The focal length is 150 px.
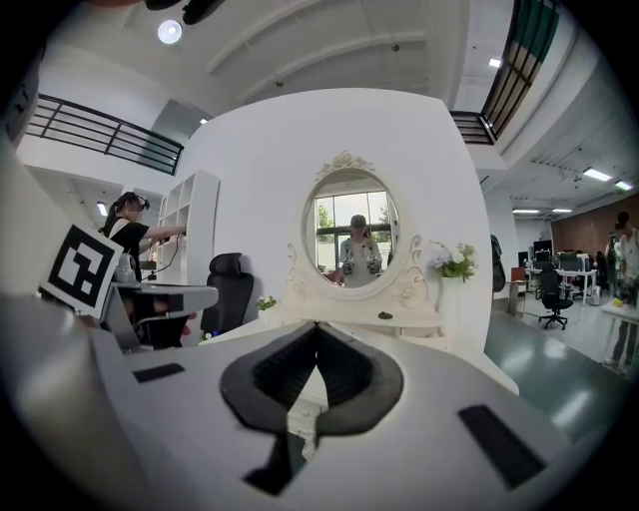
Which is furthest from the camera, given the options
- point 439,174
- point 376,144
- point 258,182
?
point 258,182

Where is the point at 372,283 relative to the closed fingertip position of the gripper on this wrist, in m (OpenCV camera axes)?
(0.235, 0.086, 0.515)

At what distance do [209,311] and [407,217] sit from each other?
53.43 inches

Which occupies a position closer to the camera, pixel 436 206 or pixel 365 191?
pixel 436 206

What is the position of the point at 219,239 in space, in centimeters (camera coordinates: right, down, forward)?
(-87.6, -11.0, 116.6)

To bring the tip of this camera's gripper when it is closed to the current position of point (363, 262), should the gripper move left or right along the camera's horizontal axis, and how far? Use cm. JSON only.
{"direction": "right", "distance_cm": 20.7}

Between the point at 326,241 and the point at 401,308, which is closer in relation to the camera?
the point at 401,308

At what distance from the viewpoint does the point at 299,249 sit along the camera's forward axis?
744 millimetres

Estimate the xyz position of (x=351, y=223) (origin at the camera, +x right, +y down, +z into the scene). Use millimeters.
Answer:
(153, -137, 704)

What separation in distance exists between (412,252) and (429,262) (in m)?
0.088

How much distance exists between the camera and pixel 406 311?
1.842 ft

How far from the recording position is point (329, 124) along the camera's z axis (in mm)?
744

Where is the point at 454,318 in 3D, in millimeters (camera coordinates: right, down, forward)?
(531, 265, 446)

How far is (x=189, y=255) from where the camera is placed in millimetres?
972

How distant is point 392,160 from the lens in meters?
0.613

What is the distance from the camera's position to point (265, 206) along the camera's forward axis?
89.5cm

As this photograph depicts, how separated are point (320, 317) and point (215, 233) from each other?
47.72 inches

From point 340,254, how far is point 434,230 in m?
0.434

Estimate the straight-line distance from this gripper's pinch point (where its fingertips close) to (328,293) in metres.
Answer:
0.598

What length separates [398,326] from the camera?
0.452m

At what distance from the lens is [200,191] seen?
1055 mm

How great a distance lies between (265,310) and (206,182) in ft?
4.143

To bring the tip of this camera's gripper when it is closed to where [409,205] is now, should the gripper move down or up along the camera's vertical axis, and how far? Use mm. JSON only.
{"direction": "up", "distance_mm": 256}

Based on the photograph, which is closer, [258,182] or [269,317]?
[269,317]

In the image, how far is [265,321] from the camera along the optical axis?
0.698m

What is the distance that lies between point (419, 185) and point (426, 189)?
0.036 meters

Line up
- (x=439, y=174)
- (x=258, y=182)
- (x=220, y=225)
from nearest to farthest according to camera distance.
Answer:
(x=439, y=174) < (x=258, y=182) < (x=220, y=225)
